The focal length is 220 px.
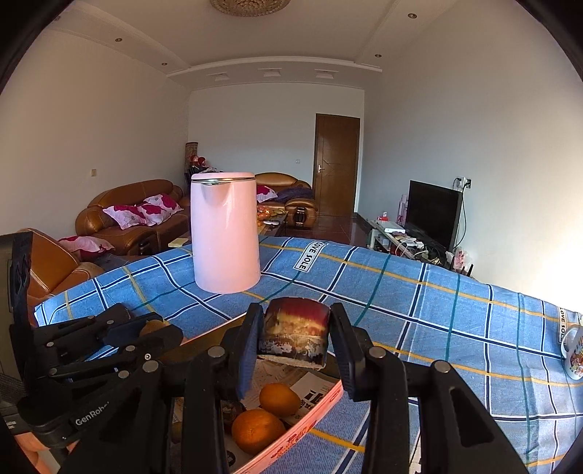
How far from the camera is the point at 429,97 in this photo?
4.990 feet

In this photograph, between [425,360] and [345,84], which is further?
[345,84]

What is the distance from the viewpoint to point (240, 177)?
1.132 feet

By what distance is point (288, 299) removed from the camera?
10.3 cm

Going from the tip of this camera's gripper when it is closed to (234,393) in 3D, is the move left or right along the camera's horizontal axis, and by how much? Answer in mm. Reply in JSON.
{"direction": "left", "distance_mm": 21}

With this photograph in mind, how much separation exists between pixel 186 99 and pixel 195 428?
16.556ft

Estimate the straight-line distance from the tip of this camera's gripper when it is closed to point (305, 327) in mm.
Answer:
36

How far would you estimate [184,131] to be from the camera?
3.617 m

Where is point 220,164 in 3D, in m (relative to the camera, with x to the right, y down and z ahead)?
(-1.427, -1.693, 3.974)

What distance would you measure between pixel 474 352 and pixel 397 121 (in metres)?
2.991

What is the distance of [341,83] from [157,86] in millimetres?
3346

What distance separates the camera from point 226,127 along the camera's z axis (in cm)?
373.5

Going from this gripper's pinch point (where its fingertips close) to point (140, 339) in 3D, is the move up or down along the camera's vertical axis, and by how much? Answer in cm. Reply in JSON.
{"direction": "down", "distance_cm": 2.4}

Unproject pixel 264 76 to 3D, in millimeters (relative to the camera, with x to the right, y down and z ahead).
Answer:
(-552, -3229, 3177)

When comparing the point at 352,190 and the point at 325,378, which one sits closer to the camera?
the point at 325,378

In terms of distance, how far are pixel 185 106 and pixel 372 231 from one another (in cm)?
419.2

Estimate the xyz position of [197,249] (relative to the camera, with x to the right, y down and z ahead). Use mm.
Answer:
(-175, -3, 381)

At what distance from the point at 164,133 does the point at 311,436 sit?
14.101 feet

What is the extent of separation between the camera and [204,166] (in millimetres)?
3771

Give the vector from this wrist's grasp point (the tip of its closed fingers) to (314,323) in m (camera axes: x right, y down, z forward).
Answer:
(0.008, -0.004, -0.033)

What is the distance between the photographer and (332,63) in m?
2.588

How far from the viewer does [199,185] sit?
1.094 ft

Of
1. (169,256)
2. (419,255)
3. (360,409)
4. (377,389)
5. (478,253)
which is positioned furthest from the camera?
(419,255)

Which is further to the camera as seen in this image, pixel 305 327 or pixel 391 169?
pixel 391 169

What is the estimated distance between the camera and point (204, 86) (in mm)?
3383

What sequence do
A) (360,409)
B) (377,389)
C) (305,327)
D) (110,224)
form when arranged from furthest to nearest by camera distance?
1. (110,224)
2. (360,409)
3. (305,327)
4. (377,389)

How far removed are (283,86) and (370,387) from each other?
4703mm
